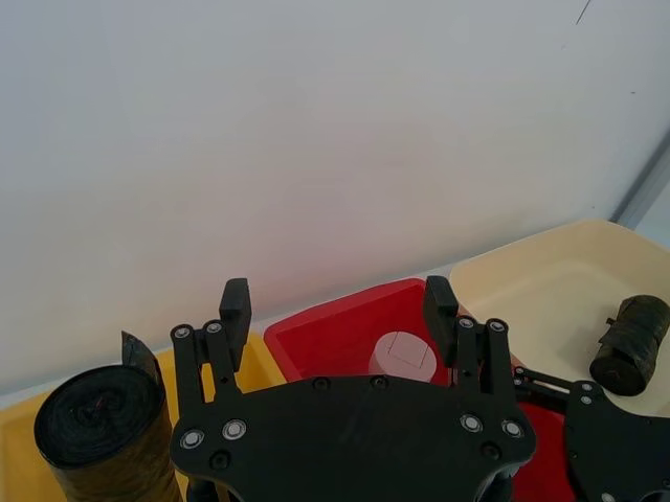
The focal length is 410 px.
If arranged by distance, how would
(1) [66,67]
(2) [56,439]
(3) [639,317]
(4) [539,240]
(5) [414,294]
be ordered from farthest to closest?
(4) [539,240] > (3) [639,317] > (5) [414,294] > (1) [66,67] > (2) [56,439]

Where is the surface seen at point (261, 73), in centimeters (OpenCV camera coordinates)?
(-5.5, -13.4, 30.3)

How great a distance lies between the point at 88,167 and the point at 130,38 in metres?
0.091

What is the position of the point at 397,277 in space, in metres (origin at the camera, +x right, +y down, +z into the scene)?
(0.083, 0.030, 0.558)

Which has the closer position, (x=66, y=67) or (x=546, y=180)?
(x=66, y=67)

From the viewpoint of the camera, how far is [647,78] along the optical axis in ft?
1.904

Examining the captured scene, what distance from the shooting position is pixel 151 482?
17.6cm

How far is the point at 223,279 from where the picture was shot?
0.402 meters

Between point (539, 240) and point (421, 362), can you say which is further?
point (539, 240)

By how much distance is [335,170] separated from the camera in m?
0.392

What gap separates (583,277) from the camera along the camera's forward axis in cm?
59.3

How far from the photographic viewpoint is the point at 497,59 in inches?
16.20

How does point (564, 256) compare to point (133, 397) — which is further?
point (564, 256)

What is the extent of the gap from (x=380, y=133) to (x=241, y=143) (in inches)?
5.42

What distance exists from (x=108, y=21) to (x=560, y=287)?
582mm

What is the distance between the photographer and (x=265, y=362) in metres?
0.318

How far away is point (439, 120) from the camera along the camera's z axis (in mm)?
421

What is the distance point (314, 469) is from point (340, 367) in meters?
0.321

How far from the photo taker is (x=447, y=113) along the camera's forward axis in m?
0.421

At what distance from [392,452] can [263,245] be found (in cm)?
32.5

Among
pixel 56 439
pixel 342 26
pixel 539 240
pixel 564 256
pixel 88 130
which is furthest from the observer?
pixel 564 256

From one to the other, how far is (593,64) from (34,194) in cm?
59.1

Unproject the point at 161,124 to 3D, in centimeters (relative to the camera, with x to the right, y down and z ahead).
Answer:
(-12.2, -9.2, 28.9)
